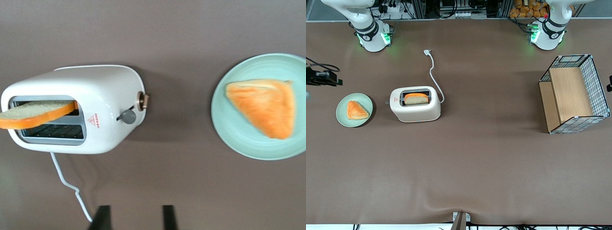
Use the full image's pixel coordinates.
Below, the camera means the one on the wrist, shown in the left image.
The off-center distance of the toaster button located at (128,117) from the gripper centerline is 3.2 centimetres left.
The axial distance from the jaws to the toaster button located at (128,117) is 25.6 centimetres.
